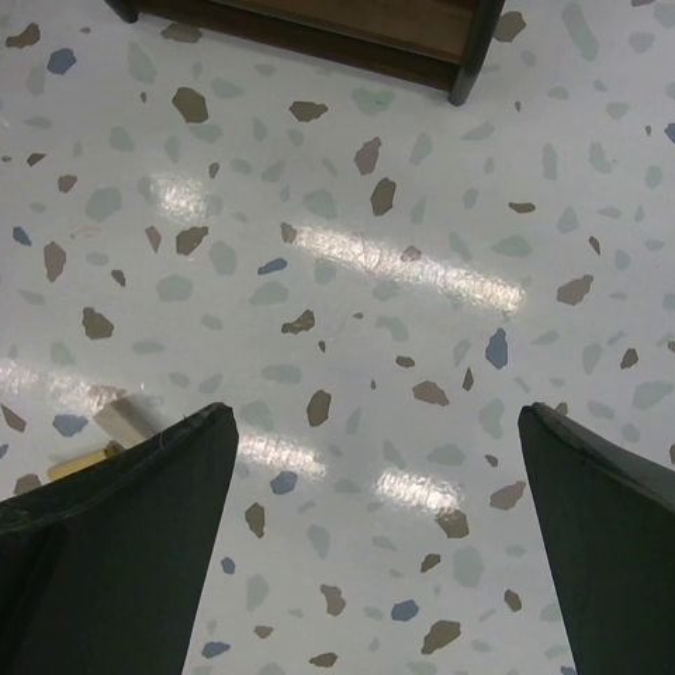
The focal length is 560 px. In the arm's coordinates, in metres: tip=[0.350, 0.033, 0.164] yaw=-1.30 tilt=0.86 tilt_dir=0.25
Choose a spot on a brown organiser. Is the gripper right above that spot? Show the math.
Brown organiser: pixel (431, 42)
Where the gripper would land: (371, 374)
Offset right in the picture ≈ 0.027 m
Offset up in the picture ≈ 0.154 m
Picture right, in the arm's axes = (cos(yaw), sin(yaw)) = (cos(-1.30), sin(-1.30)) = (0.267, -0.964)
Picture up, in the arm's axes = (-sin(yaw), cos(yaw)) = (0.964, 0.267)
Move = offset right × picture right + offset up × picture up = 0.027 × (0.267, -0.964) + 0.154 × (0.964, 0.267) = (0.156, 0.015) m
New position = tip + move = (0.350, 0.033) + (0.156, 0.015) = (0.506, 0.048) m
Length of the move = √(0.156² + 0.015²) = 0.157 m
Lined up (within 0.02 m)? 0.157 ≥ 0.02, so no
